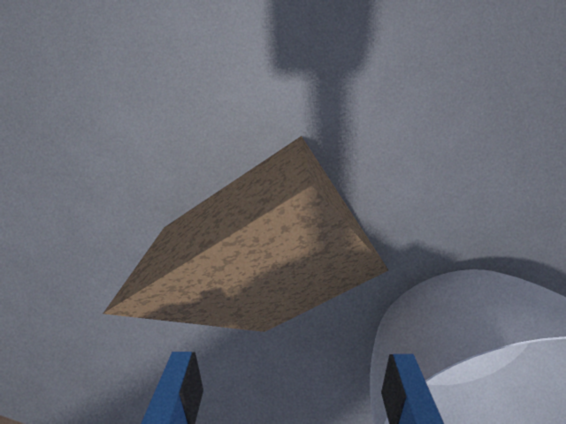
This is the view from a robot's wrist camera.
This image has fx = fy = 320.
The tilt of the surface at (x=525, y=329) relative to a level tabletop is 88°.
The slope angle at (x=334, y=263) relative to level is 34°.
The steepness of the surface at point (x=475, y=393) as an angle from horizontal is 65°.
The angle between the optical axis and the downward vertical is 26°.
